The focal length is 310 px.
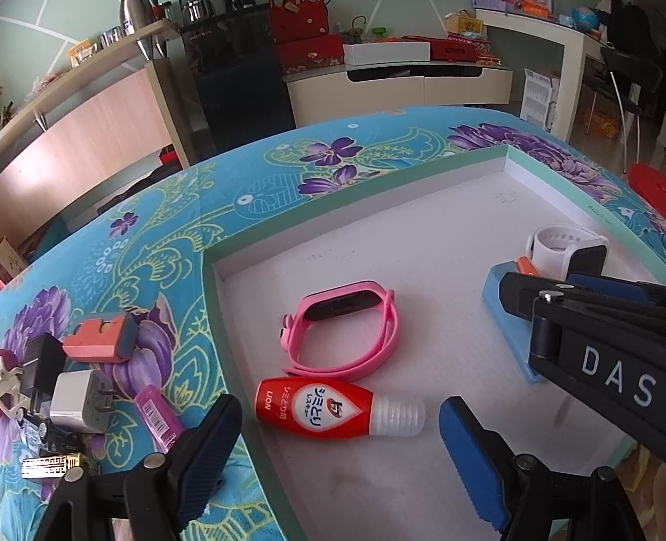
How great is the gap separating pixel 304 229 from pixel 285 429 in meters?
0.14

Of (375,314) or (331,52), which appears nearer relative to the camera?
(375,314)

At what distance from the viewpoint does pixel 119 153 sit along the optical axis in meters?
1.06

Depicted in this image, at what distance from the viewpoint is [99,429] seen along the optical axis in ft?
0.45

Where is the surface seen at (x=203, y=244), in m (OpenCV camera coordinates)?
(-0.111, -0.025, 0.248)

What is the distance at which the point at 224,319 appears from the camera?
17.3 cm

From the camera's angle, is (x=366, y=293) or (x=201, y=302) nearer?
(x=366, y=293)

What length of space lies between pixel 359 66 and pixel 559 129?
111.3cm

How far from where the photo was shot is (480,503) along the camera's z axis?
2.40 inches

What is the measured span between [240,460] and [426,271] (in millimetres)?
154

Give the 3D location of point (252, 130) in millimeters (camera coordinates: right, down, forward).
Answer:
(-323, -575, 1132)

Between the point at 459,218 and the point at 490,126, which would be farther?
the point at 490,126

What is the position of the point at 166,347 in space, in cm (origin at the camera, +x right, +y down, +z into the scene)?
(-11.4, 4.9, 18.4)

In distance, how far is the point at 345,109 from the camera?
1231 millimetres

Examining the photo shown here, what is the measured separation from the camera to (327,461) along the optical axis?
0.12 meters

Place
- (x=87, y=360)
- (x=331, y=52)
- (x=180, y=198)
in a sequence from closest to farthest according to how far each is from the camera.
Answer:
(x=87, y=360), (x=180, y=198), (x=331, y=52)

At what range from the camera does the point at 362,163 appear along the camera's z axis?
0.976ft

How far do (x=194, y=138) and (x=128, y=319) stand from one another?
1.30 meters

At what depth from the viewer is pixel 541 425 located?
11.3 cm

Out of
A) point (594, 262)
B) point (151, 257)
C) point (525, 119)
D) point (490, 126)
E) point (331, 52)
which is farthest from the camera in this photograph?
point (525, 119)

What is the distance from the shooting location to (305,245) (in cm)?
22.3

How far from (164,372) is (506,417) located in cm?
20.2

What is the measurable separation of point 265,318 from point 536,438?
167 millimetres
